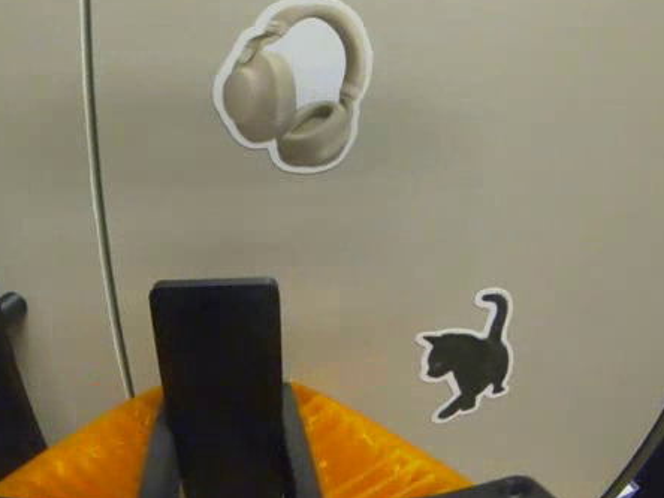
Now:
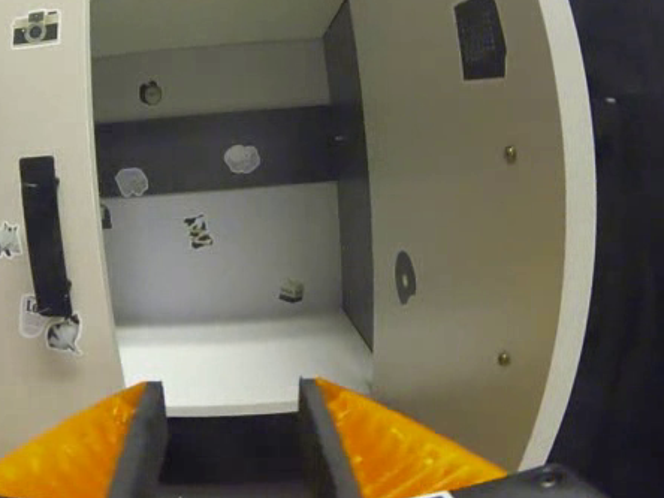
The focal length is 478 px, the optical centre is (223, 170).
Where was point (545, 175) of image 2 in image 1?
moved
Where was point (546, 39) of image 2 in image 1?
moved
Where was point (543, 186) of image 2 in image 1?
moved
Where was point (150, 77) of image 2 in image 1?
out of view
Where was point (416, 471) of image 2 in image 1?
on the gripper
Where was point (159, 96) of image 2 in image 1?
hidden
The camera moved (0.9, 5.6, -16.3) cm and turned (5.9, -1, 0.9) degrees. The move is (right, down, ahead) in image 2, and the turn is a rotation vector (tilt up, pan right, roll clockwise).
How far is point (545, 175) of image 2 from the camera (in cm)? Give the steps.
Match in image 1: it moved, so can't triangulate
Estimated depth ≈ 14.0 cm
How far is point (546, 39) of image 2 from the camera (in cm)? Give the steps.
Match in image 1: it moved, so can't triangulate
Estimated depth ≈ 12.8 cm
